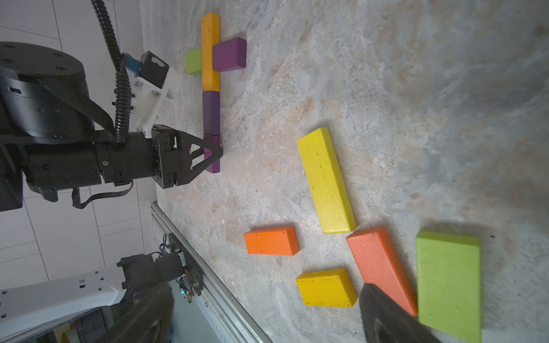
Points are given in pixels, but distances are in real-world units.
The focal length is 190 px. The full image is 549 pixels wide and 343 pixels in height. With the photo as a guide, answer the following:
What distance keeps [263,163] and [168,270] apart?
0.41m

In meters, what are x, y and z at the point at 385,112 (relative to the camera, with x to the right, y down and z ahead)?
(0.092, -0.050, 0.149)

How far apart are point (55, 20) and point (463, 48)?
81.4 centimetres

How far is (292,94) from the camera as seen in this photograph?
209 millimetres

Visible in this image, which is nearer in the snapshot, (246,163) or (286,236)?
(286,236)

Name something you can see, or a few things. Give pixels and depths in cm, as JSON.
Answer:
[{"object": "side purple block", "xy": [230, 55], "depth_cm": 24.9}, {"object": "lime block", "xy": [193, 61], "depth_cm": 31.9}]

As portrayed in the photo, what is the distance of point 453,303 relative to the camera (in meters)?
0.12

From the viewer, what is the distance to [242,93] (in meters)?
0.27

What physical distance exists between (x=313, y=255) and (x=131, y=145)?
10.17 inches

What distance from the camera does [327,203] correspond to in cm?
18.0

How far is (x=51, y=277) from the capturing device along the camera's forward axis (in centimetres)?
62.1

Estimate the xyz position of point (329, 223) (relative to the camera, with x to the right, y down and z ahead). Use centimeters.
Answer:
(6.0, 3.7, 18.2)

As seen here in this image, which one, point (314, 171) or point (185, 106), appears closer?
point (314, 171)

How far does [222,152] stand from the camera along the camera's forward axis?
0.32 metres

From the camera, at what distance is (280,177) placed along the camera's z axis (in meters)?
0.24

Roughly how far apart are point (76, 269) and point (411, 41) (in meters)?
0.99

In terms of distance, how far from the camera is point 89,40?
0.53 m

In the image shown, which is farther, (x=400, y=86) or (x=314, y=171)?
(x=314, y=171)
